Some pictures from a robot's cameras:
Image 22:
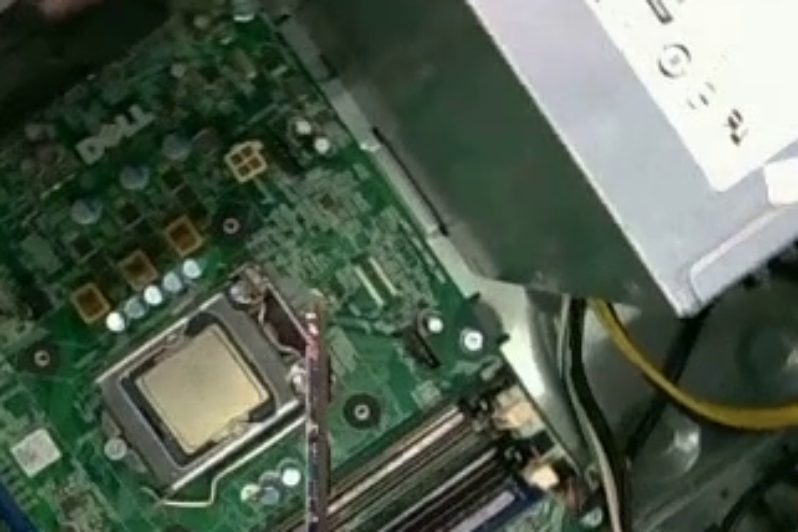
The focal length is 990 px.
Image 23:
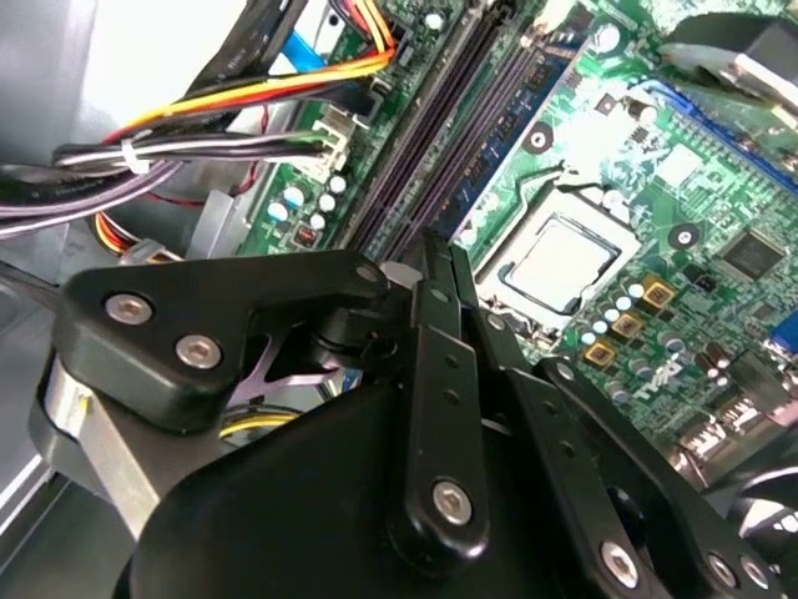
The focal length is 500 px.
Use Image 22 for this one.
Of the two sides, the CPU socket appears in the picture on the left.
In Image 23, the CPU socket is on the right.
